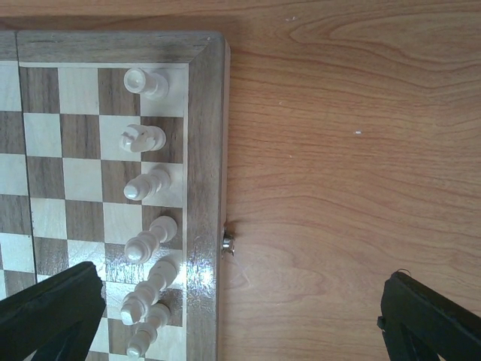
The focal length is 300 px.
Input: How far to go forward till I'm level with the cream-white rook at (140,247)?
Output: About 5.6 cm.
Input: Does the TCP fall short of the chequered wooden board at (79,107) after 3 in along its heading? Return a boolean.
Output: True
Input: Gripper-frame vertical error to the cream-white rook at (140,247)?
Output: The gripper's vertical error to the cream-white rook at (140,247), expressed in its own frame, is 3.1 cm down.
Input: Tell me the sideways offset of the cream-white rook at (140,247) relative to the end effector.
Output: My estimate is 5.7 cm left.
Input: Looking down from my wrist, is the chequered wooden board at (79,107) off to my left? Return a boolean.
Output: True
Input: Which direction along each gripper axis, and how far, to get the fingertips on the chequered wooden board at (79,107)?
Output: It's 11.4 cm left, 3.0 cm up and 12.9 cm forward.
